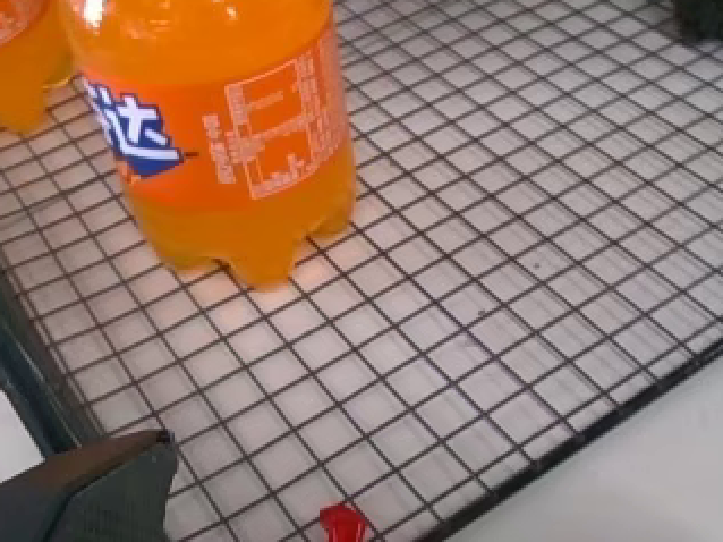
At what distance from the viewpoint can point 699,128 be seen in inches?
10.96

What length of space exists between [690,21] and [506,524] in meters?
0.20

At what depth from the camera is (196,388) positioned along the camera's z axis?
9.03 inches

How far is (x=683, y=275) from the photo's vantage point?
236 millimetres

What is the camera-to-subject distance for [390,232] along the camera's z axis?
0.26 meters

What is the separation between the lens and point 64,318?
25.4 centimetres

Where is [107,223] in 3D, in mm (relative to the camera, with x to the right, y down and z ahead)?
(-77, -14, 280)

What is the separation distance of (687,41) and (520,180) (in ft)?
0.30

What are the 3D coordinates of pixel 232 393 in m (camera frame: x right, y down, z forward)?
(-0.033, 0.031, 0.227)

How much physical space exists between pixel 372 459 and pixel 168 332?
7.2 cm

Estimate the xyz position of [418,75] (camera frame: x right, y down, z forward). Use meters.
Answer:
(0.020, -0.066, 0.316)

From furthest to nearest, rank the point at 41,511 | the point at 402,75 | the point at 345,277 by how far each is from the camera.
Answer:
1. the point at 402,75
2. the point at 345,277
3. the point at 41,511

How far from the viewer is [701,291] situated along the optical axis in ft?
0.76

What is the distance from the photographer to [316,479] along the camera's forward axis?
0.676ft

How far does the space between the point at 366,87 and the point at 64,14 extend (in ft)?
0.41

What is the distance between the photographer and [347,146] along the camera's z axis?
0.805ft

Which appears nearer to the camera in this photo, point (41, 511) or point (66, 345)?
point (41, 511)

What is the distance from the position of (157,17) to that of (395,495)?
4.59 inches

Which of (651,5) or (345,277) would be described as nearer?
(345,277)

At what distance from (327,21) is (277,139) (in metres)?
0.03

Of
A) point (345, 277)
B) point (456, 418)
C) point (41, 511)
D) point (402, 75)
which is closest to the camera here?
point (41, 511)

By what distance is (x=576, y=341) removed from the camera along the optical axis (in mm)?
225

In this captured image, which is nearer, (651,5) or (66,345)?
(66,345)
